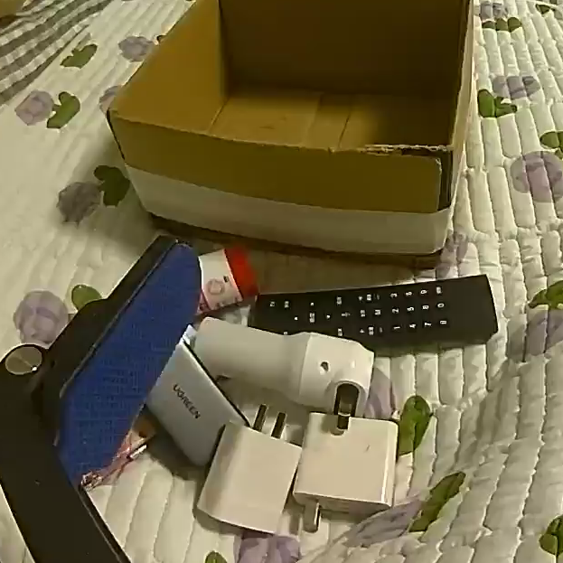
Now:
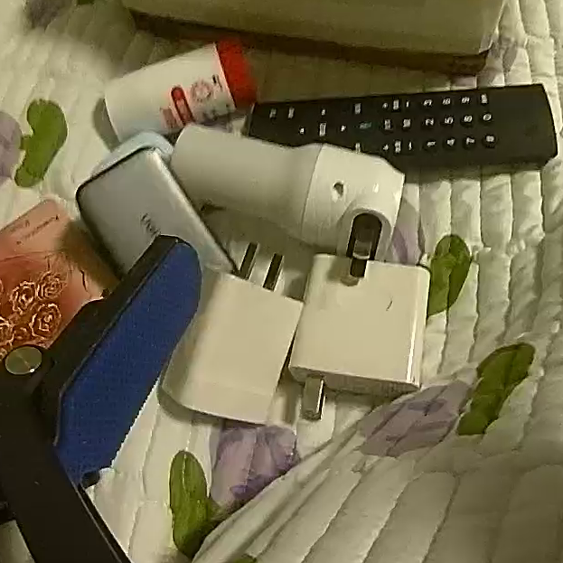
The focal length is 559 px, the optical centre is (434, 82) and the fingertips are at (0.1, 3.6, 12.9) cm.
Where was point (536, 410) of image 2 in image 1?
[459, 513]
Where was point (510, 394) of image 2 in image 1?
[445, 504]
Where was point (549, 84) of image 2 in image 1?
[494, 272]
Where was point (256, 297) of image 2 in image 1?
[267, 443]
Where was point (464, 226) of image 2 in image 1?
[425, 389]
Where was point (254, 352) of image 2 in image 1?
[267, 481]
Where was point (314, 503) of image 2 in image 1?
out of view
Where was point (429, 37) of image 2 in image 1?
[393, 243]
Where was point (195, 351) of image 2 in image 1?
[223, 480]
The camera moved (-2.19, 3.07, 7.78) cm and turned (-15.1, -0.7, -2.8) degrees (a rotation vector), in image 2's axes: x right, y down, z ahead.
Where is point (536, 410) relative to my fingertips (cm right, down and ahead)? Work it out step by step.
Match in image 1: (459, 513)
Lens distortion: too large to triangulate
Estimated depth ≈ 12.8 cm
Right of the camera ≈ 2.7 cm
Down from the camera ≈ 8.7 cm
Offset = (right, down, depth) − fingertips = (2.7, 8.7, 12.8) − (0.1, 3.6, 12.9) = (2.6, 5.1, -0.1) cm
Between the fingers? no
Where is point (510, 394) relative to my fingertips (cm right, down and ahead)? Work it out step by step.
Match in image 1: (445, 504)
Lens distortion: too large to triangulate
Estimated depth ≈ 14.4 cm
Right of the camera ≈ 2.2 cm
Down from the camera ≈ 9.1 cm
Offset = (right, down, depth) − fingertips = (2.2, 9.1, 14.4) − (0.1, 3.6, 12.9) = (2.1, 5.5, 1.5) cm
Between the fingers? no
